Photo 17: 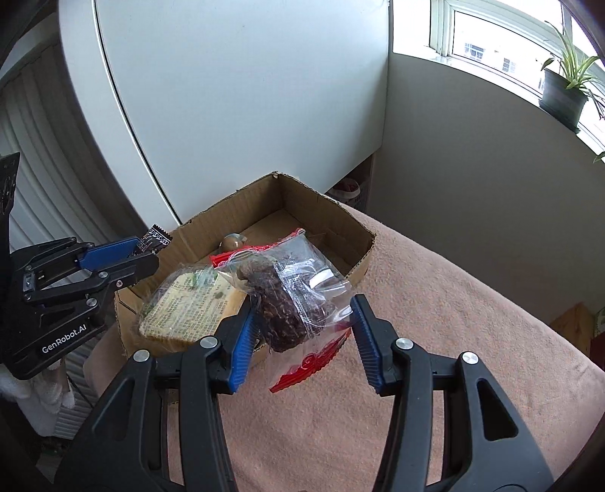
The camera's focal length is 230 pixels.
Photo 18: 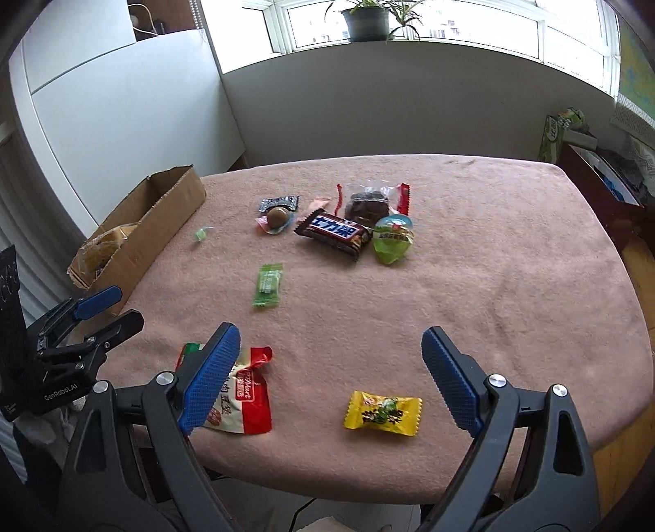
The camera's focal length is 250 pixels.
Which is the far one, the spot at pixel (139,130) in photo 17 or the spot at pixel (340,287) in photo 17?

the spot at pixel (139,130) in photo 17

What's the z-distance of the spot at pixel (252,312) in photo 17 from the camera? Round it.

9 centimeters

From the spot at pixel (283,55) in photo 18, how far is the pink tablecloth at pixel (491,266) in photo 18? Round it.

79 centimeters

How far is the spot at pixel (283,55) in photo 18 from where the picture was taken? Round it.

58 centimeters

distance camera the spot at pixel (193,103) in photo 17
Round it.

21 centimeters

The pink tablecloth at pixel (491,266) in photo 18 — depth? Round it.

20 centimeters

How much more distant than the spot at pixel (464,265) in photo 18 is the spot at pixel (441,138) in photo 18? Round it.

49 centimeters

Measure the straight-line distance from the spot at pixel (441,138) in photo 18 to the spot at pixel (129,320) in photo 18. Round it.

88 centimeters

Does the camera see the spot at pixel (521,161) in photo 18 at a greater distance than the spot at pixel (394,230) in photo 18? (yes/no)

yes

